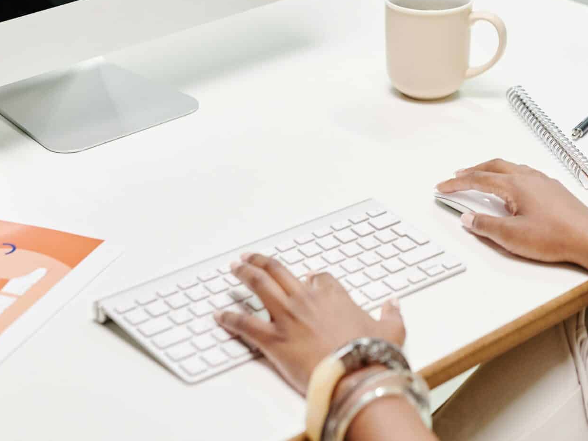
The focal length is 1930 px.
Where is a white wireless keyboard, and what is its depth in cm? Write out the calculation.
Position in the image: (303, 251)
Edges: (99, 320), (428, 240)
Size in pixels = sqrt((428 - 99)**2 + (320 - 240)**2) = 339 px
True size ~ 24.1 cm
Distance from the camera = focal length * true size / size in pixels = 1930 * 24.1 / 339 = 137.2 cm
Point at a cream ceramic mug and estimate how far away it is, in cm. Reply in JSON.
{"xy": [433, 38], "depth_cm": 160.6}
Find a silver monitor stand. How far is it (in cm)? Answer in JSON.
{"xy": [88, 105], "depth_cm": 160.9}
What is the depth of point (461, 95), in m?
1.648
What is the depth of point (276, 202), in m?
1.477
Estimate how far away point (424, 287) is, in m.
1.378
